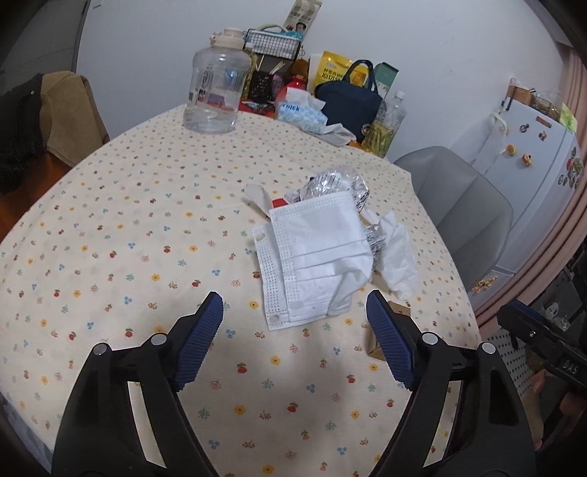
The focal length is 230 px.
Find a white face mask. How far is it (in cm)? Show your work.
Position in the image: (314, 254)
Endpoints: (298, 202), (326, 315)
Size in pixels = √((326 − 298)² + (315 − 202)²) = 116 px
Real size ≈ 9.7 cm
Depth = focal length × real size ÷ size in pixels = 230 × 9.7 ÷ 116 = 19.2 cm
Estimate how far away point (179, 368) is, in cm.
5.5
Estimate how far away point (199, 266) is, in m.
0.188
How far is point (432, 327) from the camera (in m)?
0.217
